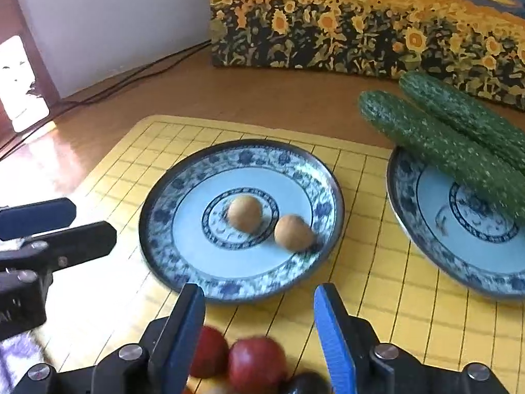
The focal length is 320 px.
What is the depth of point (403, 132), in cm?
21.2
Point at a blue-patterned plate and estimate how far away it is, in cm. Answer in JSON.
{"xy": [187, 237], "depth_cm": 22.5}
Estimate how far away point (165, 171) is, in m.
0.282
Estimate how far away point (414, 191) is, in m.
0.222
